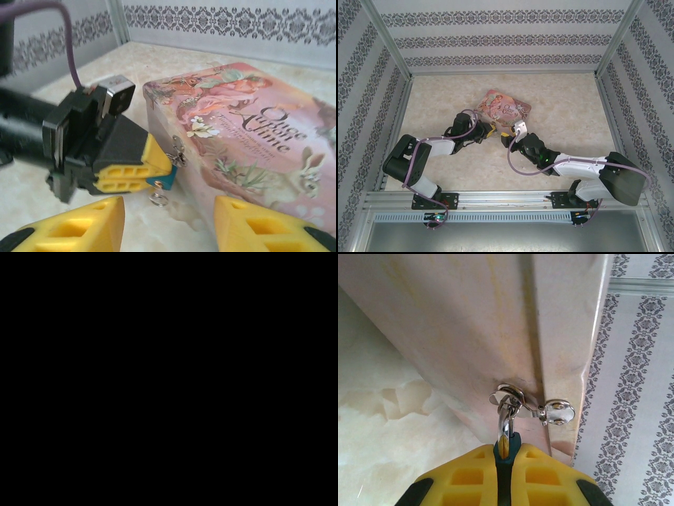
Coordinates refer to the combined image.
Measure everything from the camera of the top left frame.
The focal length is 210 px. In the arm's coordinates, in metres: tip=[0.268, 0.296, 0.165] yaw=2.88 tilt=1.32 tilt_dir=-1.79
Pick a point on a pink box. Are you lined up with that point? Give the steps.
Pink box: at (252, 131)
Going straight down, the gripper lands at: (180, 249)
Offset right in the image ≈ 0.075 m
Offset up in the image ≈ 0.103 m
Image right, in the arm's axes = (cos(yaw), sin(yaw)) = (cos(2.88), sin(2.88)) = (-0.966, 0.259)
Image up, in the arm's axes = (-sin(yaw), cos(yaw)) = (-0.259, -0.966)
Move = offset right * image right + offset up * image up = 0.075 * (-0.966, 0.259) + 0.103 * (-0.259, -0.966) = (-0.099, -0.080) m
Target = tip + move = (0.268, 0.296) + (-0.099, -0.080) = (0.169, 0.216) m
Length of the move = sqrt((-0.099)^2 + (-0.080)^2) = 0.127 m
Lined up (within 0.02 m)? 0.127 >= 0.02, so no
